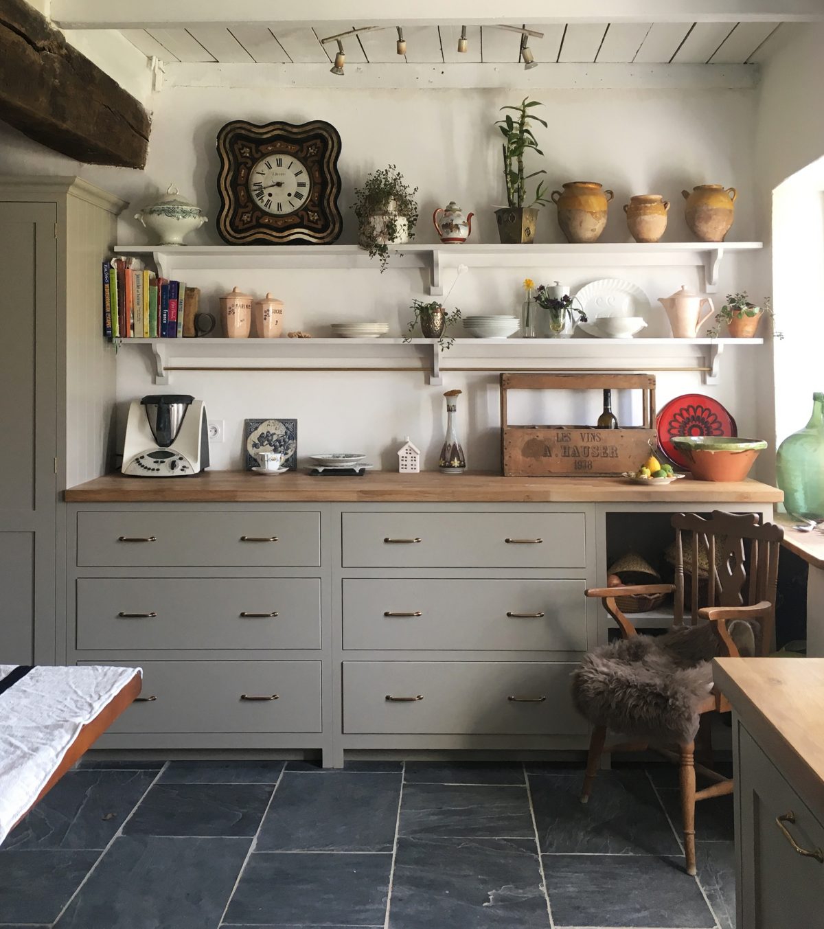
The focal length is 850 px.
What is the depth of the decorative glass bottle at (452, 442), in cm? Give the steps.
Edges: (447, 390), (453, 473)
Actual size ~ 31.8 cm
Apparent size = sqrt((453 - 447)**2 + (473 - 390)**2) = 83 px
Depth = focal length * actual size / apparent size = 850 * 31.8 / 83 = 325.7 cm
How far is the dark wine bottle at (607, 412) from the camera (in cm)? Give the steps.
Edges: (609, 389), (605, 429)
Actual size ~ 15.1 cm
Apparent size = sqrt((609 - 605)**2 + (429 - 389)**2) = 40 px
Depth = focal length * actual size / apparent size = 850 * 15.1 / 40 = 320.9 cm
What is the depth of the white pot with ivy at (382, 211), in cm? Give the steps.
Edges: (384, 168), (384, 270)
Actual size ~ 37.6 cm
Apparent size = 270 - 168 = 102 px
Depth = focal length * actual size / apparent size = 850 * 37.6 / 102 = 313.3 cm
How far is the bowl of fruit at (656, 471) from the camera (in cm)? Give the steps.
Edges: (628, 473), (684, 477)
Actual size ~ 19.5 cm
Apparent size = sqrt((684 - 628)**2 + (477 - 473)**2) = 56 px
Depth = focal length * actual size / apparent size = 850 * 19.5 / 56 = 296.0 cm
